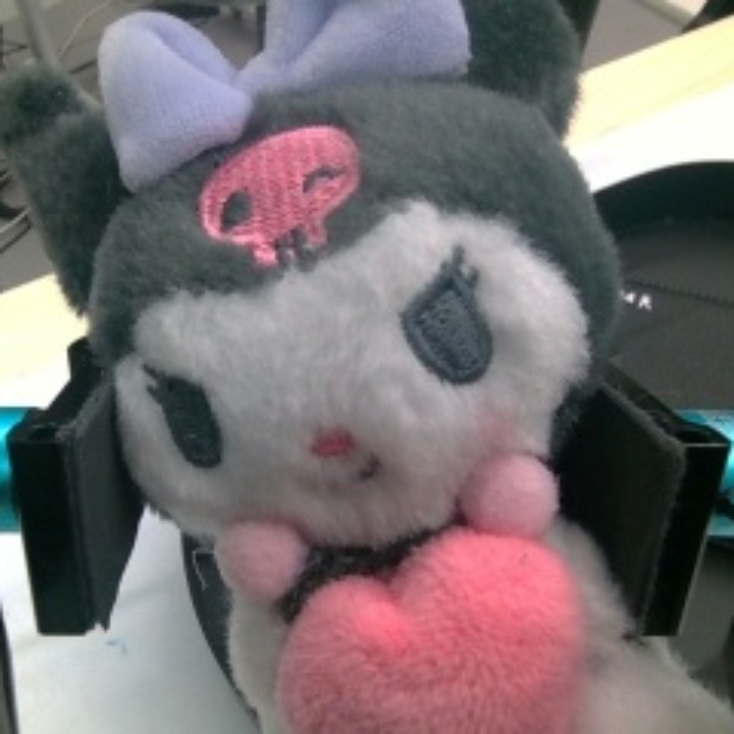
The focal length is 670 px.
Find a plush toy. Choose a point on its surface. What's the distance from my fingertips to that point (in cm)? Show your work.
Where the fingertips would meet: pixel (338, 378), depth ≈ 11.2 cm
Plush toy: pixel (328, 243), depth ≈ 7.5 cm
Forward = object depth - fingertip depth = 7.5 - 11.2 = -3.7 cm
Right of the fingertips ≈ -0.4 cm
Down from the fingertips ≈ -1.6 cm
Total distance = sqrt(forward^2 + right^2 + down^2) = sqrt((-3.7)^2 + (-0.4)^2 + (-1.6)^2) = 4.1 cm
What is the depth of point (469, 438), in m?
0.075
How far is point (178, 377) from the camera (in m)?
0.077
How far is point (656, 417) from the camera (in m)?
0.080
